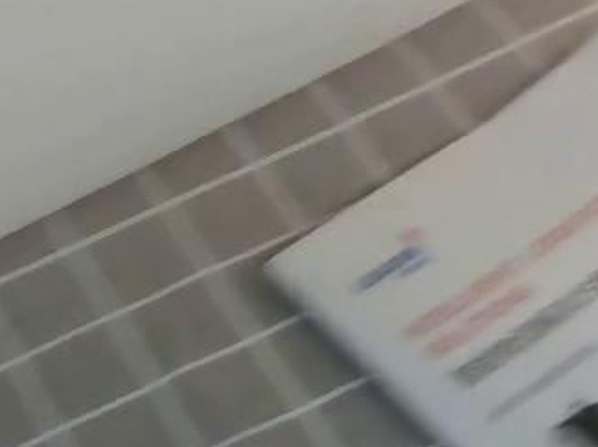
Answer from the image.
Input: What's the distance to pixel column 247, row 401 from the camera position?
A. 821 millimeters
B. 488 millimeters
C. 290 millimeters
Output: B
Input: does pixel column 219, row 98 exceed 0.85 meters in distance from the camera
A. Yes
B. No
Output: B
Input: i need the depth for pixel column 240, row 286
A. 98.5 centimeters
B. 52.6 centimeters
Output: B
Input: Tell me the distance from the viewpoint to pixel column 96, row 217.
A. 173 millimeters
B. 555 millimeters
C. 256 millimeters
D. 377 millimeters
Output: B
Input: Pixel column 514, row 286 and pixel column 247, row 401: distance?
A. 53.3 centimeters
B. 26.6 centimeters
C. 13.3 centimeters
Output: C
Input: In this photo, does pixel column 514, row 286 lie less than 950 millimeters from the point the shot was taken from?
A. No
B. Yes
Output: B
